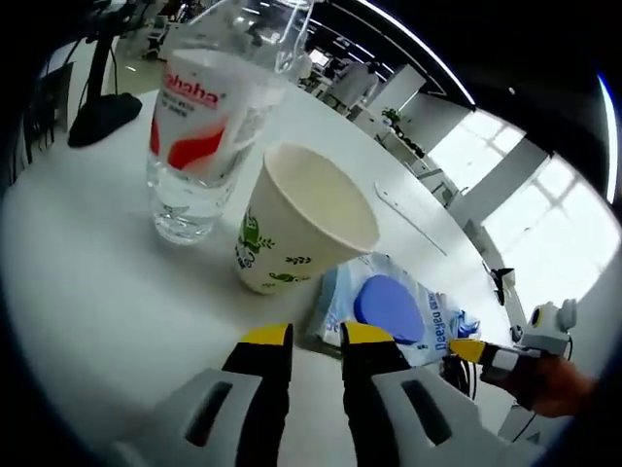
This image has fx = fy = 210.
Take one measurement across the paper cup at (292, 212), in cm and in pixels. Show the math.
True span ≈ 7.8 cm
Endpoints: (238, 237), (355, 185)
Span in pixels = √((355 − 238)² + (237 − 185)²) = 128 px
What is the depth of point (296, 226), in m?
0.08
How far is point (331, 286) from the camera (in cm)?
16.0
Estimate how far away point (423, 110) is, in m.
4.77
